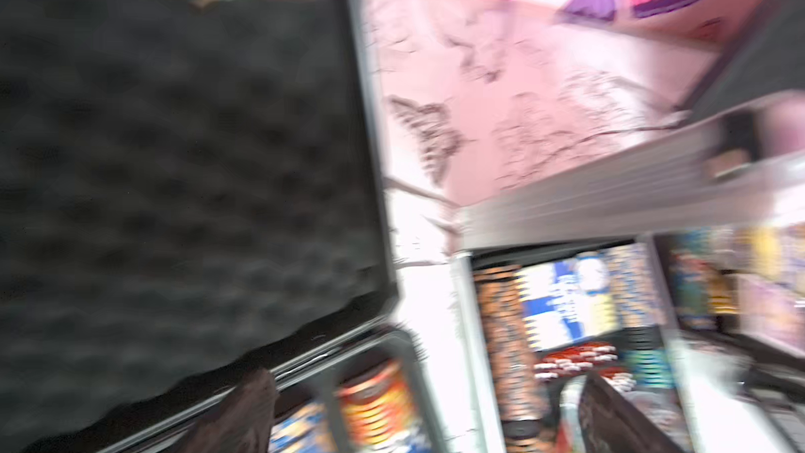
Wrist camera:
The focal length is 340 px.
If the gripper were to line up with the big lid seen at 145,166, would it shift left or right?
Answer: left
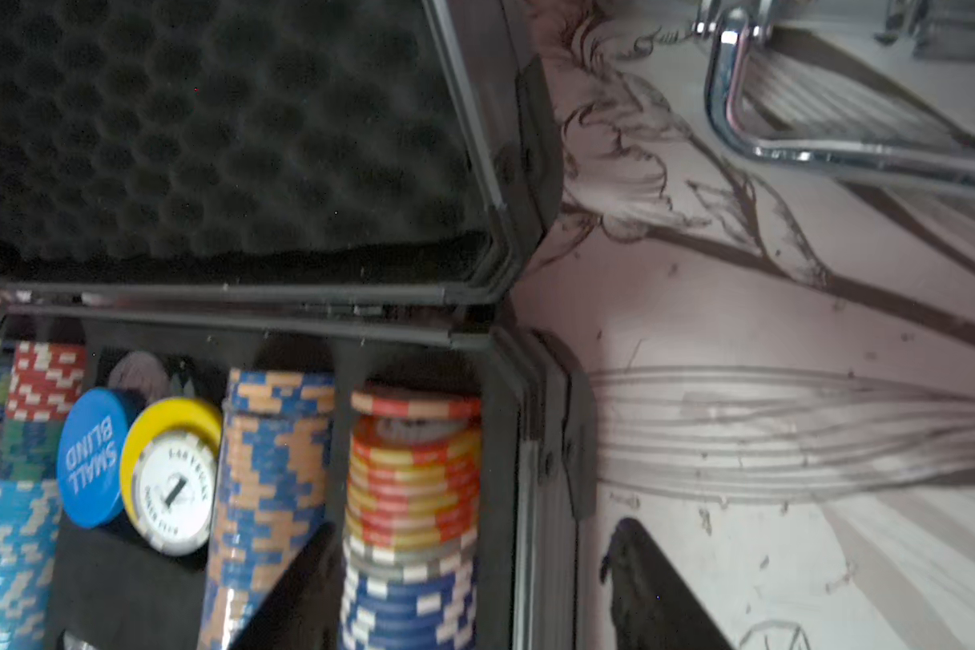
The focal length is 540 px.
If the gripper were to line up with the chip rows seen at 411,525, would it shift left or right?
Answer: left
